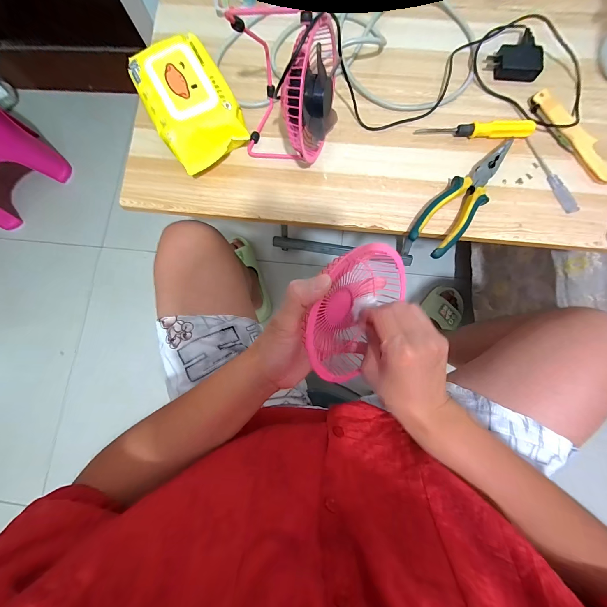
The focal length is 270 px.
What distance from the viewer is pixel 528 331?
1.281ft

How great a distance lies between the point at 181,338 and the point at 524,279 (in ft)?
2.104

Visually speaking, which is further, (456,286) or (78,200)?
(78,200)

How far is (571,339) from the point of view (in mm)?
344

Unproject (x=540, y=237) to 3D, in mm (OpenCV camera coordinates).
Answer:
(311, -86, 360)

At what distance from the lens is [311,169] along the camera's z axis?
38.1cm

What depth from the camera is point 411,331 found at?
0.239 metres

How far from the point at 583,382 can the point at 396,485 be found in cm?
27.1

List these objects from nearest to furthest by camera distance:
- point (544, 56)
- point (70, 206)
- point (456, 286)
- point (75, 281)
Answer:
point (544, 56) → point (456, 286) → point (70, 206) → point (75, 281)

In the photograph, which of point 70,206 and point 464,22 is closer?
point 464,22

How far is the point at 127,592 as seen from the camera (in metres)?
0.149

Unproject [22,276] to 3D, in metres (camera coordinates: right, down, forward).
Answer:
(-1.186, -0.116, 1.159)

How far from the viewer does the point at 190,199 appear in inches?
14.98

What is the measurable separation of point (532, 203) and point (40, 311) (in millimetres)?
1810

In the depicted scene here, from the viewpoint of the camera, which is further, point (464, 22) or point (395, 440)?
point (464, 22)

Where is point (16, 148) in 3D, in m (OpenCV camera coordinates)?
(-0.852, -0.459, 0.813)

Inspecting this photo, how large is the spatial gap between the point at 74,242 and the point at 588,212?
5.258ft

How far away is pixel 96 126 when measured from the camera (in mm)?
1235

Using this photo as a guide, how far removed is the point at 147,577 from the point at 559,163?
0.592 meters

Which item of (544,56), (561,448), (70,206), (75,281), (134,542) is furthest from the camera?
(75,281)

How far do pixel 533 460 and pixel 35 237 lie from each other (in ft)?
5.073

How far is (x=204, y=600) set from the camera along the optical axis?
144 mm

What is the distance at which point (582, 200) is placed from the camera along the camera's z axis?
14.67 inches
